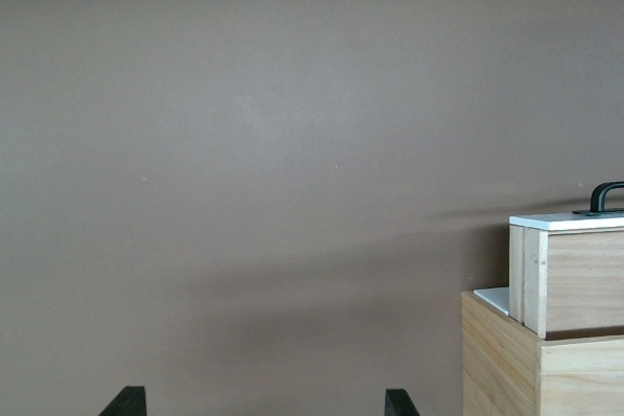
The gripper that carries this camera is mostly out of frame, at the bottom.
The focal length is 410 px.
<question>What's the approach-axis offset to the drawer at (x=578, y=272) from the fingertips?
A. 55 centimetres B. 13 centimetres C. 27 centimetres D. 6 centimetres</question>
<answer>C.</answer>
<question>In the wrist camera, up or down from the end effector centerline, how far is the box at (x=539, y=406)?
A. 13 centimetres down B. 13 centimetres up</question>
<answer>A.</answer>
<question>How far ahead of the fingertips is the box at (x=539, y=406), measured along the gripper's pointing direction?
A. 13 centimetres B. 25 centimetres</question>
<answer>B.</answer>
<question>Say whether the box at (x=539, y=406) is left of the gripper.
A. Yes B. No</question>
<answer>B.</answer>
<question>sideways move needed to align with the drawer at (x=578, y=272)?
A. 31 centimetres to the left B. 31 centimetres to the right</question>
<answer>B.</answer>
